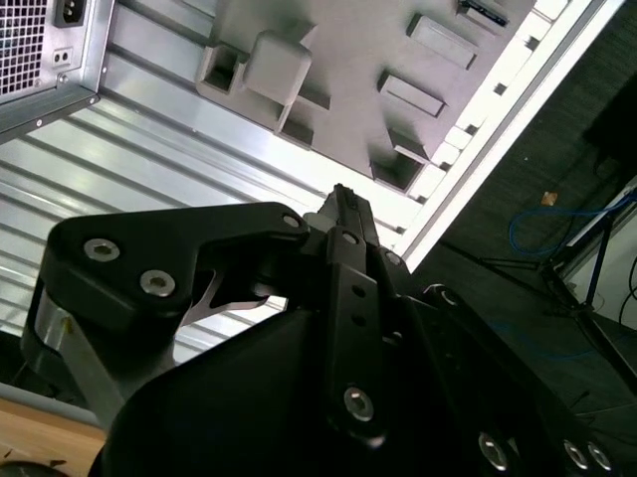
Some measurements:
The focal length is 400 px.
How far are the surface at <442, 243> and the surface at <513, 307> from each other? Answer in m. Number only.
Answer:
0.423
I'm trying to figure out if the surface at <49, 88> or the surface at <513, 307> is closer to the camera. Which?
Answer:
surface at <49, 88>
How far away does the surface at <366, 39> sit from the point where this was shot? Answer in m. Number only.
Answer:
0.312
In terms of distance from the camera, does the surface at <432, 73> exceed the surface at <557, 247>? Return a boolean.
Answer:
False
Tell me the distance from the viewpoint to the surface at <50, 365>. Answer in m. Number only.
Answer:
0.085
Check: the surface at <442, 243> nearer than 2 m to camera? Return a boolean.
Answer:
True
